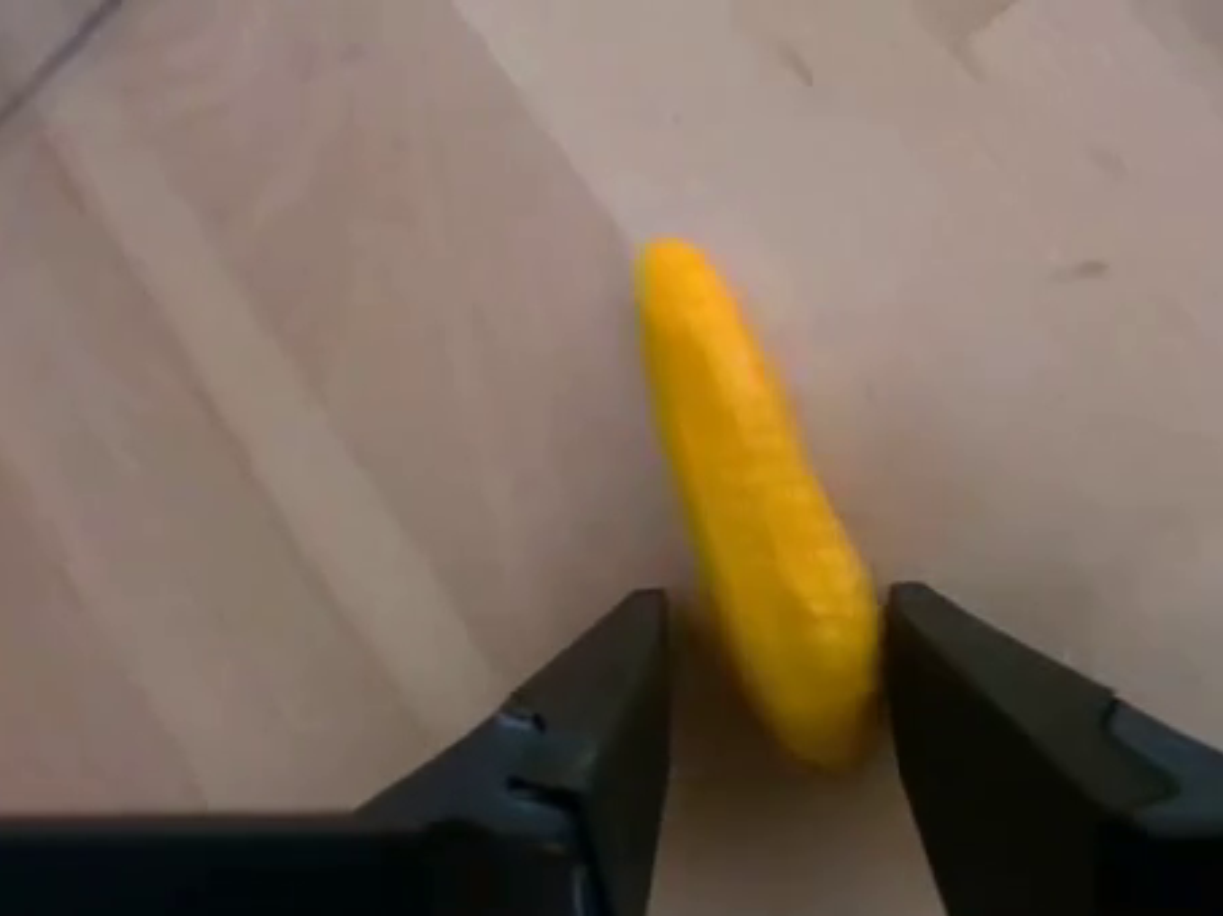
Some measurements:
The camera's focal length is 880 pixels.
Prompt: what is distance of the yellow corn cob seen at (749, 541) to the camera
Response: 9.8 cm

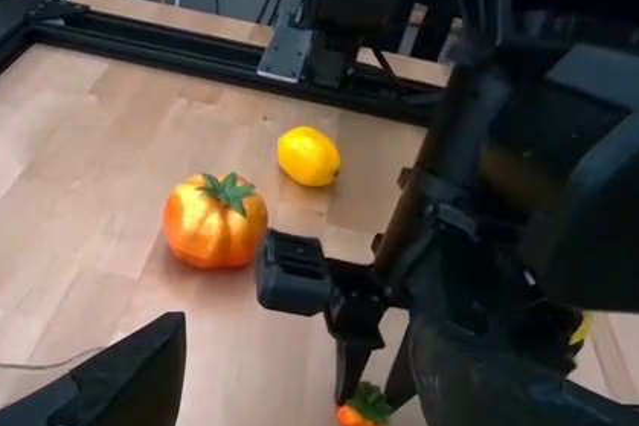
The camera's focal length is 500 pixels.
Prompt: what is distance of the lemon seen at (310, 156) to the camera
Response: 45.5 cm

